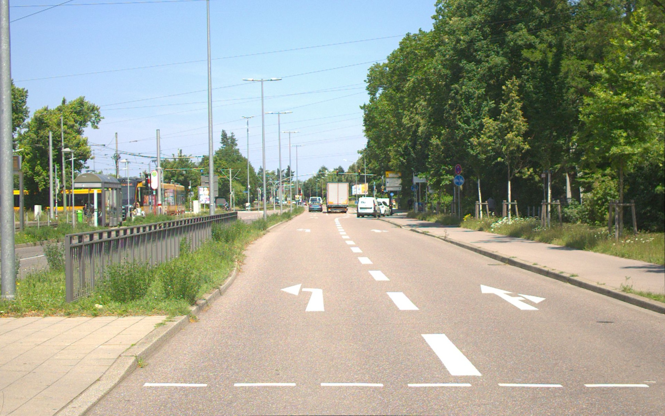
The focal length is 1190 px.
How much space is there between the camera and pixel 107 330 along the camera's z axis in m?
12.7

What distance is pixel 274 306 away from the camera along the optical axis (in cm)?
1675

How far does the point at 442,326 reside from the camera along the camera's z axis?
1408 centimetres

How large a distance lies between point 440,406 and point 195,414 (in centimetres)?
181

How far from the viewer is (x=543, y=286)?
68.8 ft

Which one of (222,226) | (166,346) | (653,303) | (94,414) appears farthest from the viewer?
(222,226)

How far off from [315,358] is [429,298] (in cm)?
702

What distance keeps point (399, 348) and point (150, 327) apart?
112 inches

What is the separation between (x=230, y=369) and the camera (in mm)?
10521

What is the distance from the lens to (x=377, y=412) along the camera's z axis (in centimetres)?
845

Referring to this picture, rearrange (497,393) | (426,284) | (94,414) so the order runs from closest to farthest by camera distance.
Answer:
(94,414)
(497,393)
(426,284)

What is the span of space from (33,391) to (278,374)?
7.35 feet

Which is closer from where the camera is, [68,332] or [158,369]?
[158,369]

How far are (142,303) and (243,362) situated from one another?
4135 millimetres

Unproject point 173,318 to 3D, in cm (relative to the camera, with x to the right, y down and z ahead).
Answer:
(-184, 134, 1394)

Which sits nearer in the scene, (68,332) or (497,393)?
(497,393)

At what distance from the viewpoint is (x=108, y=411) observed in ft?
27.8

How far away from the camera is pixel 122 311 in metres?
14.4

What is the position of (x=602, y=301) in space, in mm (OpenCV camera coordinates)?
(4040, 1443, 17643)

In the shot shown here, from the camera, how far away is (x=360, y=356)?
37.3ft

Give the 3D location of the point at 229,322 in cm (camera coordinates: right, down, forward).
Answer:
(-124, 144, 1454)

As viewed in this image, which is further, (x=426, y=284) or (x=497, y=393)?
(x=426, y=284)

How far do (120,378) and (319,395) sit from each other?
177 centimetres
